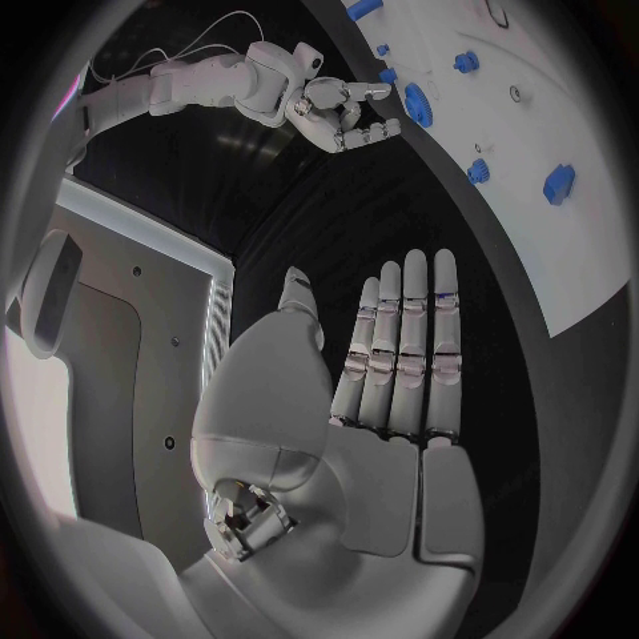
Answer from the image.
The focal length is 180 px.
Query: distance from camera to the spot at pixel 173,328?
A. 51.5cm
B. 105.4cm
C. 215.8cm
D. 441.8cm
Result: B.
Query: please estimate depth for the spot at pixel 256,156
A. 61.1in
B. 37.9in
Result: B.
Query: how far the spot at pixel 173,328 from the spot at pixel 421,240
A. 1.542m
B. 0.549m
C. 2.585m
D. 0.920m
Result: A.
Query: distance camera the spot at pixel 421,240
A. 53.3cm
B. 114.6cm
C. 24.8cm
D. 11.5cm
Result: A.
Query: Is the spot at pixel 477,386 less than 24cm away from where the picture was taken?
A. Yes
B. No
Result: B.
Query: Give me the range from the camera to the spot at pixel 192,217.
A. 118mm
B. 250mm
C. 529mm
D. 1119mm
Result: D.
